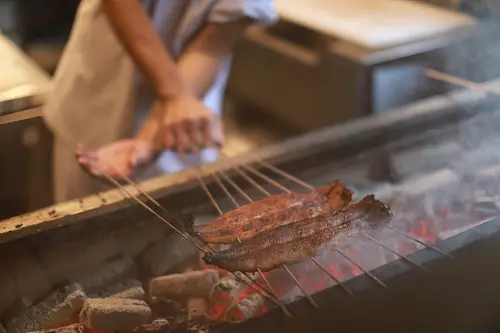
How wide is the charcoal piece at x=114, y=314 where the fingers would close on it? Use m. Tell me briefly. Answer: About 0.04 m across.
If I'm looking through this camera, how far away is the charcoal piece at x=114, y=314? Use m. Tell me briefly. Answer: Looks like 1.35 m.
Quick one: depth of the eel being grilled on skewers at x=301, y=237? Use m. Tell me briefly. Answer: Looks like 1.42 m.
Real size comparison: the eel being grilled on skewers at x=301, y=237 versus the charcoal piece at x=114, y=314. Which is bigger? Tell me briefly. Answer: Going with the eel being grilled on skewers.
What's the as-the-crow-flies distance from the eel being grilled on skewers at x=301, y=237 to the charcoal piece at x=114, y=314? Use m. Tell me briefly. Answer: Somewhere around 0.29 m.
